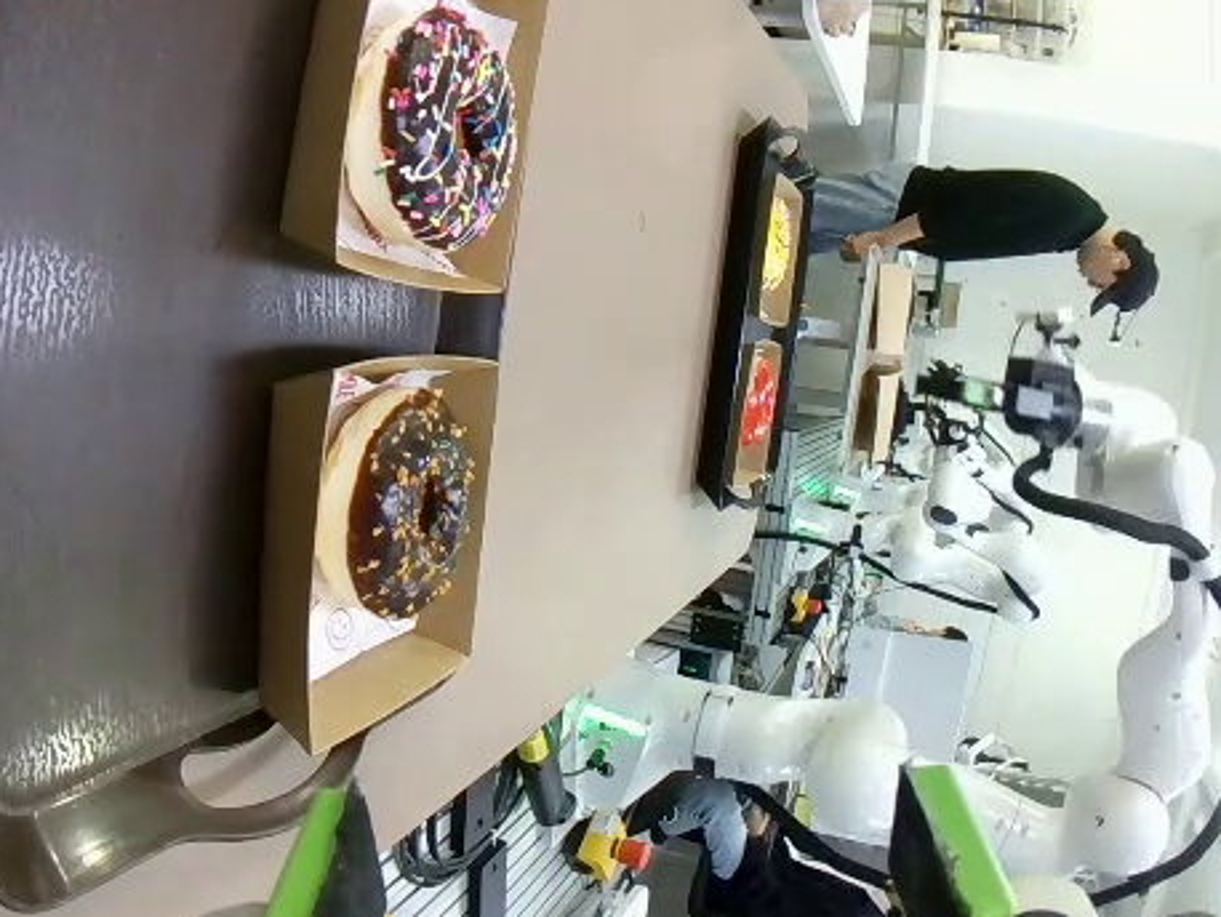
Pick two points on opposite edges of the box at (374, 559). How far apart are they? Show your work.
Actual size ~ 14.6 cm
Edge pixels: (364, 729), (386, 362)
Size in pixels = sqrt((386 - 364)**2 + (729 - 362)**2) = 368 px
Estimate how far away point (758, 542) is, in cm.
261.1
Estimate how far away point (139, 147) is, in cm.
24.7
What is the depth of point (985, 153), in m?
4.384
